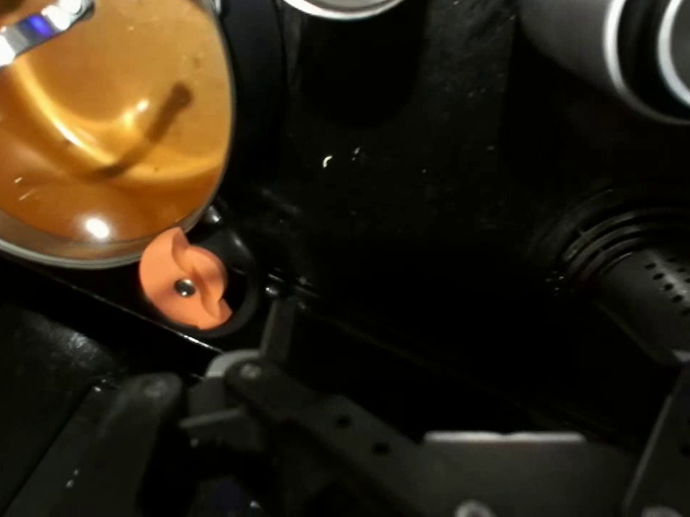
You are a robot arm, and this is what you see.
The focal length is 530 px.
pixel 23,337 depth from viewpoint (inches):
12.6
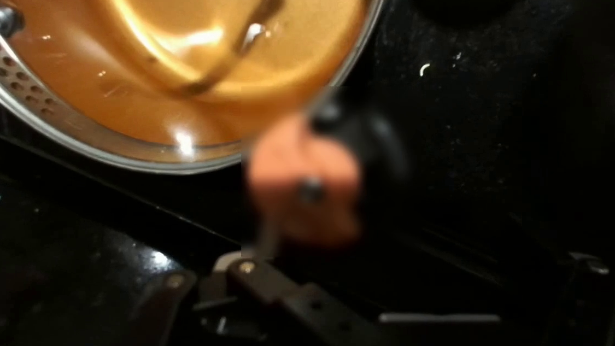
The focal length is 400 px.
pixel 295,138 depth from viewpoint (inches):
6.8
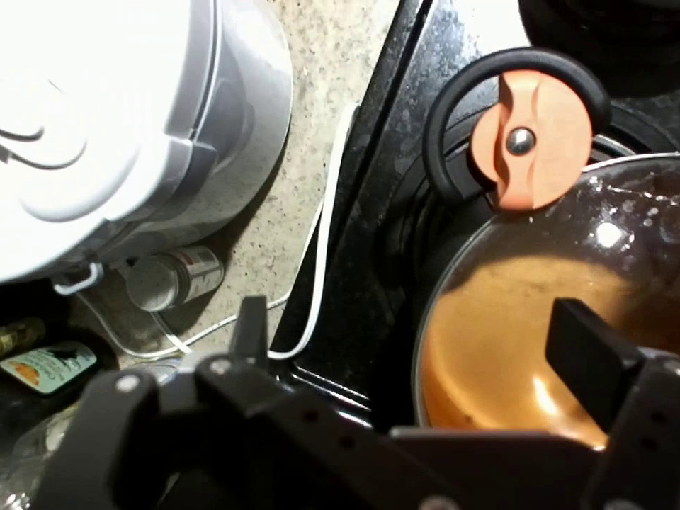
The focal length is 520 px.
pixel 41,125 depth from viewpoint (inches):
8.4
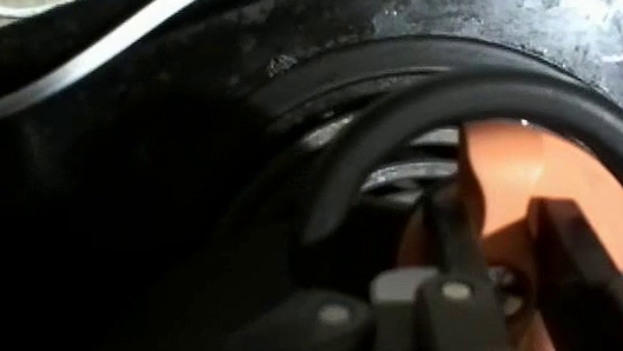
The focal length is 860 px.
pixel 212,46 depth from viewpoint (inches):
13.0
